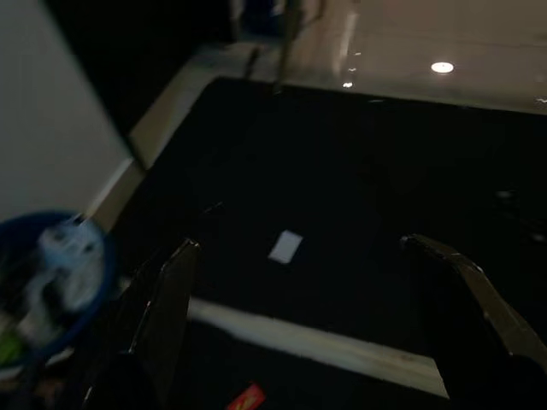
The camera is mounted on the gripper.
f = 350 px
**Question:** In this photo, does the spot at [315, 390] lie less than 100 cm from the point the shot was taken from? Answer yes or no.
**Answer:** Yes.

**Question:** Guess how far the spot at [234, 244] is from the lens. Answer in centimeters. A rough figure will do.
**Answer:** Approx. 95 cm.

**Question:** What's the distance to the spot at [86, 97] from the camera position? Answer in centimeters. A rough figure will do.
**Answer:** Approx. 87 cm.

